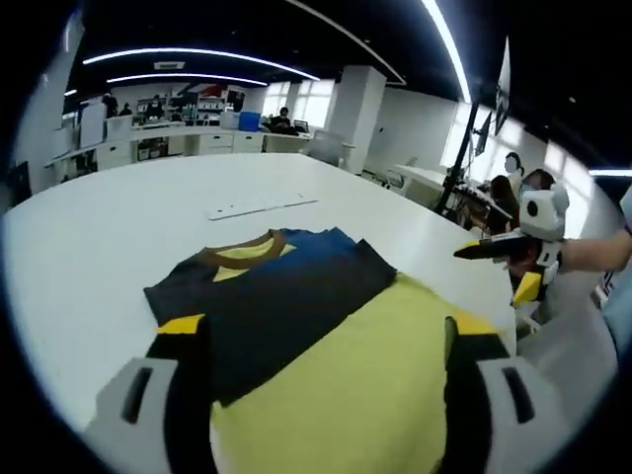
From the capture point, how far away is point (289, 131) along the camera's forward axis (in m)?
2.69

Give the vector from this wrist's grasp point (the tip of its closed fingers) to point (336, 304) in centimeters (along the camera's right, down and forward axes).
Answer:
(1.6, 3.7, 11.9)

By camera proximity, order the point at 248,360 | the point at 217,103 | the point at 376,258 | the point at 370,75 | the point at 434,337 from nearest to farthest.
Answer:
the point at 248,360, the point at 434,337, the point at 376,258, the point at 370,75, the point at 217,103

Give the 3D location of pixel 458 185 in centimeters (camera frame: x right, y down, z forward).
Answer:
(61.1, -21.9, 79.3)

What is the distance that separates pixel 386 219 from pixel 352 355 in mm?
407

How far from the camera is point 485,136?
3.629 ft

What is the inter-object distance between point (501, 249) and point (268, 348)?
339 millimetres

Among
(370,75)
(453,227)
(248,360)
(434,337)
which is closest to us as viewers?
(248,360)

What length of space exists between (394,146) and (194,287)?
498.0 cm

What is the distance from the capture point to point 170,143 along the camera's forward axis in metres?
3.26

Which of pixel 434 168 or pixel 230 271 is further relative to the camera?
pixel 434 168

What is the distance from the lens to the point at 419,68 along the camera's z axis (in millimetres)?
2772

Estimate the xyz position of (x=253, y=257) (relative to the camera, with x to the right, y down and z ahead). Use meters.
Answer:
(-0.101, 0.034, 0.281)

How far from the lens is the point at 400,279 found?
0.31 meters

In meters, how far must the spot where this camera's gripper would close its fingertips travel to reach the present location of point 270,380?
0.09

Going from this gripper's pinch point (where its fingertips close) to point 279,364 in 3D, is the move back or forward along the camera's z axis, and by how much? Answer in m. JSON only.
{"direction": "forward", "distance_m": 0.035}

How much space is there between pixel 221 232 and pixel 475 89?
14.813 ft

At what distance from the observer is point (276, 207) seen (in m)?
0.45

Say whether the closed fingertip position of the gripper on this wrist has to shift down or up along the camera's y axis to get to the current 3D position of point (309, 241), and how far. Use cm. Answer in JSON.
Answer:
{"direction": "up", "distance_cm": 3.6}

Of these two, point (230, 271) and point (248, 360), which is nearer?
point (248, 360)

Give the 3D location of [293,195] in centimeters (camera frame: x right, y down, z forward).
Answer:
(-8.2, -10.0, 53.9)

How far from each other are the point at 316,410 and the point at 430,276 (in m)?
0.31

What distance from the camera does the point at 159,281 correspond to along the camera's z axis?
0.654ft

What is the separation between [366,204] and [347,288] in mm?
376

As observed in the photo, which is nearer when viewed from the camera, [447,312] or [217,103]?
[447,312]

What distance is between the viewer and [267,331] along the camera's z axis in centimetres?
18.8

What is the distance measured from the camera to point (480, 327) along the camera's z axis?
0.245ft
